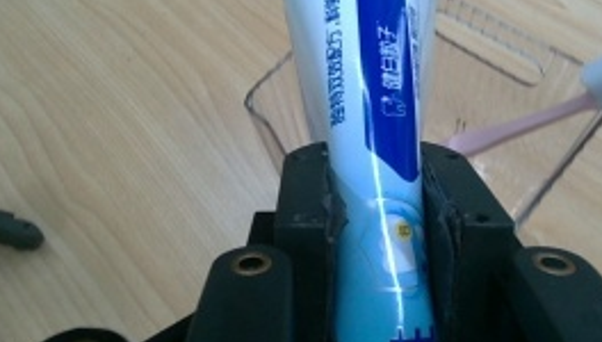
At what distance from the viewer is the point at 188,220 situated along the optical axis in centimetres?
29.5

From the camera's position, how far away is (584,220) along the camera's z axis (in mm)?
260

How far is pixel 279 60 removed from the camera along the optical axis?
1.132 ft

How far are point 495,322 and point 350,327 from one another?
0.075ft

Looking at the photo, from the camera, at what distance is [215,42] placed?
1.198 ft

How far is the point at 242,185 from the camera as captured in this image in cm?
30.0

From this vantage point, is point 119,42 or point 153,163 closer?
point 153,163

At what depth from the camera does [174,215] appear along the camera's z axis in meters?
0.297

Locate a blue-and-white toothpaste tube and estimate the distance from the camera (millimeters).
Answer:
(363,53), 91 millimeters

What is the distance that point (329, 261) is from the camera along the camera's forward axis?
0.078 meters

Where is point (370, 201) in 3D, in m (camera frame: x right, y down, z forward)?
(0.012, 0.005, 0.087)

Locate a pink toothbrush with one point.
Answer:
(578, 103)

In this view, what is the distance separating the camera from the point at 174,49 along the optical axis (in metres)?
0.367

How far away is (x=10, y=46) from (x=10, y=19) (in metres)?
0.034

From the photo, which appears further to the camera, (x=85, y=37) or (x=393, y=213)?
(x=85, y=37)

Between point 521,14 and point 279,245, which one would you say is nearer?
point 279,245

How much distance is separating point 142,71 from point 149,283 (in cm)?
15.9

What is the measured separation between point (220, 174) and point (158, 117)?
0.067 metres

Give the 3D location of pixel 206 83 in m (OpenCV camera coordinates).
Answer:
(-0.065, -0.061, 0.346)
